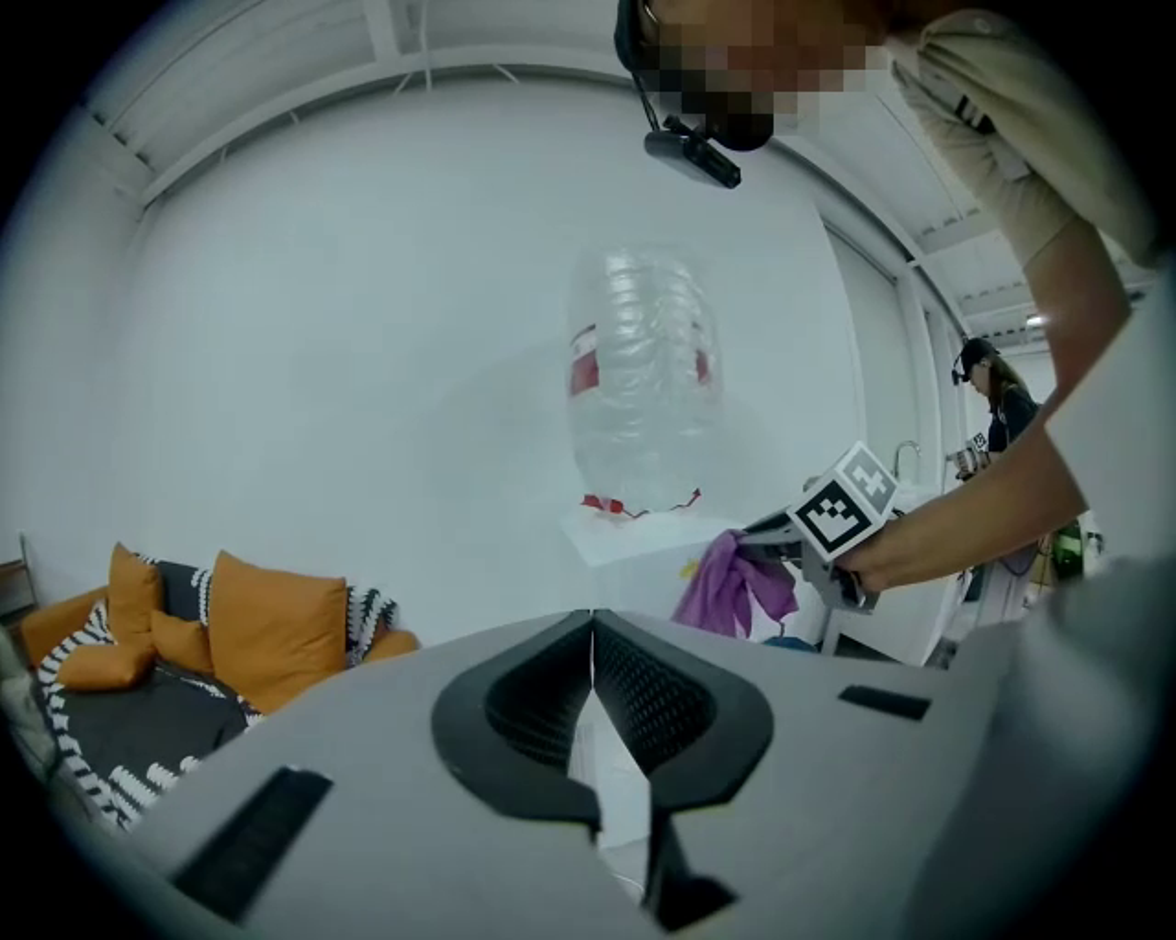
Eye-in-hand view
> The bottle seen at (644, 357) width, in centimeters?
23.6 cm
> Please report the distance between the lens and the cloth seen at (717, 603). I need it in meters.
0.338 m
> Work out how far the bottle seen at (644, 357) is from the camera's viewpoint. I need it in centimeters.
37.5 cm
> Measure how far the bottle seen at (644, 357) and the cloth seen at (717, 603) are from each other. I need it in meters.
0.360 m
